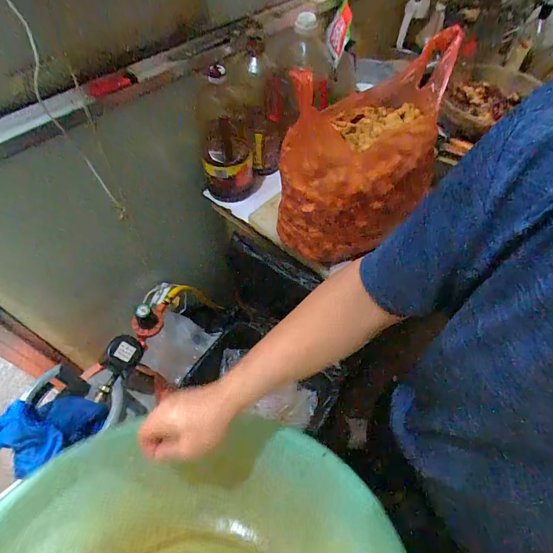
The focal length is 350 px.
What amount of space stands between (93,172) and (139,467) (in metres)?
0.524

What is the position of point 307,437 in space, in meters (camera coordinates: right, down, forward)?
(0.042, 0.221, 0.485)

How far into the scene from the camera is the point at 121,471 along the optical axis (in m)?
0.465

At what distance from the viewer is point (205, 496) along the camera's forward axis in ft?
1.644

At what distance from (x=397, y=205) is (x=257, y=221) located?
332 millimetres

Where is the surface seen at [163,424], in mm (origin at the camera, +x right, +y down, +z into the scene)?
(-127, 166, 397)

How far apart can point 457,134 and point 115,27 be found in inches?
29.90

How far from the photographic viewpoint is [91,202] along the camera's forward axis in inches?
29.08

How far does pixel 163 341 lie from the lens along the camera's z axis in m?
0.951

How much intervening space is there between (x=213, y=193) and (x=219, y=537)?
650 millimetres

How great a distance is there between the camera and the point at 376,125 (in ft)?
2.093

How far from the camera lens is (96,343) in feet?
3.035

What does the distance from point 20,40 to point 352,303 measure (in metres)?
0.568

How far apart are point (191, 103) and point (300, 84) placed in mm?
250

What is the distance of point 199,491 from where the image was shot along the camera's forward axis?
0.501 meters

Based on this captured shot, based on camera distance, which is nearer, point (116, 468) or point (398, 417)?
point (398, 417)

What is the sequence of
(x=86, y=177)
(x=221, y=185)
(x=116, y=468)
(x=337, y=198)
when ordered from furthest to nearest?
1. (x=221, y=185)
2. (x=86, y=177)
3. (x=337, y=198)
4. (x=116, y=468)

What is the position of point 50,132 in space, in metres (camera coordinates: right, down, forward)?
(-0.373, -0.236, 0.582)

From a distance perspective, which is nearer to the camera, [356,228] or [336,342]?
[336,342]

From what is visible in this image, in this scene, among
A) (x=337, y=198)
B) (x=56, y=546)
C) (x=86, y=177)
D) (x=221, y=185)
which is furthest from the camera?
(x=221, y=185)

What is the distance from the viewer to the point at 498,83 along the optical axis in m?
0.831

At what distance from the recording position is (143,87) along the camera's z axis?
2.031ft

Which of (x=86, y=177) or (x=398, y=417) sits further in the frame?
(x=86, y=177)
